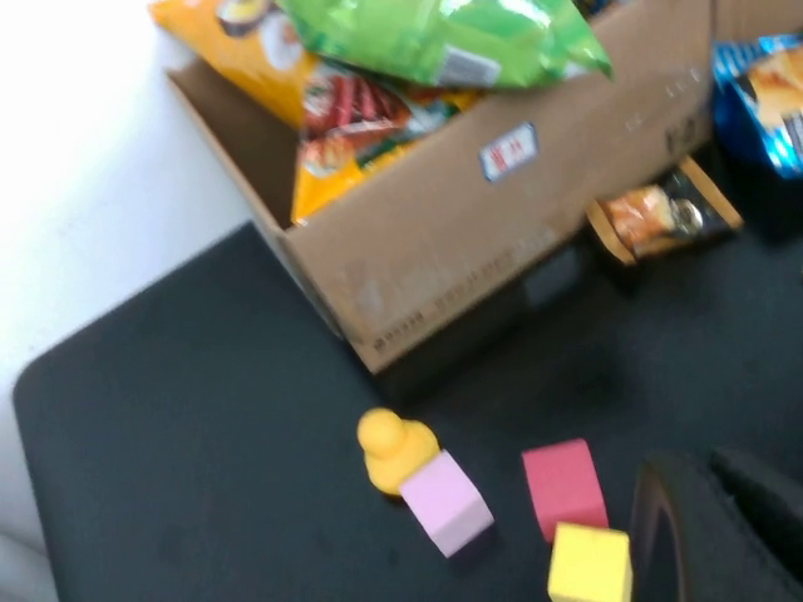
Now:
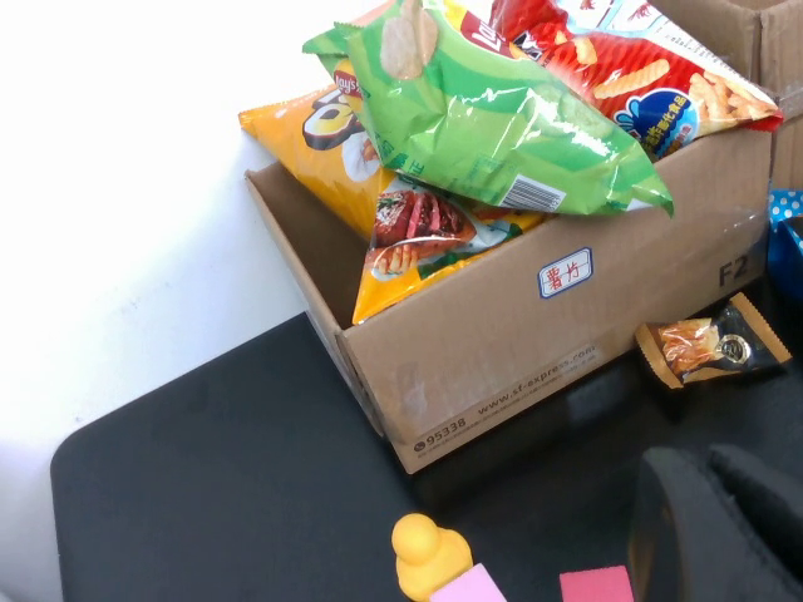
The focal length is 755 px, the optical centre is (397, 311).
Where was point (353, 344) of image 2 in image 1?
[296, 246]
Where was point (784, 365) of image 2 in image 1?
[736, 230]
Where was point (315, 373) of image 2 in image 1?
[267, 280]
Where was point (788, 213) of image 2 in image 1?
[733, 69]
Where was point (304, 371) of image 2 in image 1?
[255, 280]
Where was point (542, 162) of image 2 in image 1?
[474, 31]
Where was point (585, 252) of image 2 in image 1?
[527, 128]
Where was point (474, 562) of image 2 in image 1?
[441, 450]
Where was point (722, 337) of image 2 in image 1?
[672, 206]
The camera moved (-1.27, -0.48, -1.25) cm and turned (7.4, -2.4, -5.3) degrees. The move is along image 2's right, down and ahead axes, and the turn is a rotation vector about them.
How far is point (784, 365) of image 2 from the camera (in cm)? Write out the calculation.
Same point in image 1: (736, 230)
Lens distortion: small
Without the rotation = (736, 230) rotated by (-7.4, 2.4, 5.3) degrees = (775, 361)
Shift in x = 775 − 784 = -9 px, too small to triangulate
Depth by eye ≈ 50.8 cm
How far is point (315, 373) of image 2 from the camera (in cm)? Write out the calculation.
Same point in image 1: (267, 280)
Lens distortion: small
Without the rotation = (267, 280) rotated by (-7.4, 2.4, 5.3) degrees = (298, 367)
Shift in x = 298 − 315 = -17 px
Pixels from centre = 298 − 397 = -99 px
Depth = (focal length × move right − pixels from centre × move ahead) ÷ shift = (755 × (-1.27) − (-99) × (-1.25)) ÷ (-17) = (-958.85 − 123.75) ÷ (-17) = -1082.6 ÷ (-17) = 63.7 cm
